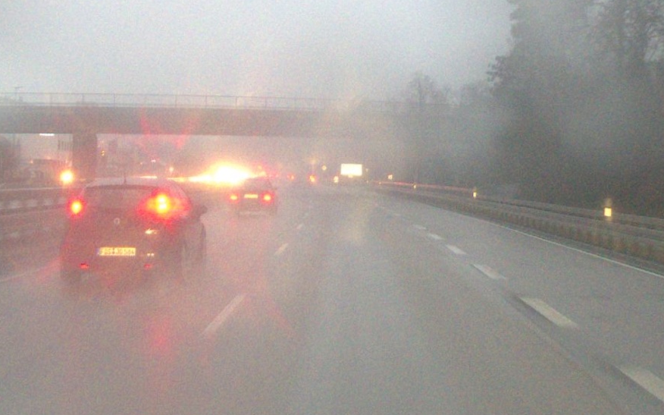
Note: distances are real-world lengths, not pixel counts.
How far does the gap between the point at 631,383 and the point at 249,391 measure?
9.57 ft

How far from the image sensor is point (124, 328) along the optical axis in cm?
1528

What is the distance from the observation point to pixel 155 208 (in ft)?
51.1

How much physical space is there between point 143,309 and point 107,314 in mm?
439

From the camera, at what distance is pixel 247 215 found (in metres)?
44.1

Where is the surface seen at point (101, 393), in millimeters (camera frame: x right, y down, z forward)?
(-1636, 1256, 8860)

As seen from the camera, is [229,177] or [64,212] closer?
[64,212]

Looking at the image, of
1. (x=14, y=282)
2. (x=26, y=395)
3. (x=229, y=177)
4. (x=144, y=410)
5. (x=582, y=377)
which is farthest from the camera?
(x=229, y=177)

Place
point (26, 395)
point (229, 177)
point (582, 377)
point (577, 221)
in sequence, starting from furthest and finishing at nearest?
point (229, 177)
point (577, 221)
point (582, 377)
point (26, 395)

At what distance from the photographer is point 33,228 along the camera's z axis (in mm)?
15186

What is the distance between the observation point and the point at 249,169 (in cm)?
4427

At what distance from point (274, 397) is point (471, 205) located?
49.6 metres

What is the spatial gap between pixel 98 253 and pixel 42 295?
81 cm

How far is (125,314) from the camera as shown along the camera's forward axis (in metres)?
15.2

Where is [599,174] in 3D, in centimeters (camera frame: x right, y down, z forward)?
(661, -77, 2991)

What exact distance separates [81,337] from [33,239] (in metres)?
1.27

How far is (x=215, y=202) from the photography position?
44.0 m

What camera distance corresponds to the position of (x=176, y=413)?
7908mm

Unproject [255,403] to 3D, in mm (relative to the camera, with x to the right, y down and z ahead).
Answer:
(-519, 1278, 8453)

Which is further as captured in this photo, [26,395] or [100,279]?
[100,279]

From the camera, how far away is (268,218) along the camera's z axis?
44.4 m

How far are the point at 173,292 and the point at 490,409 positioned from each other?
309 inches
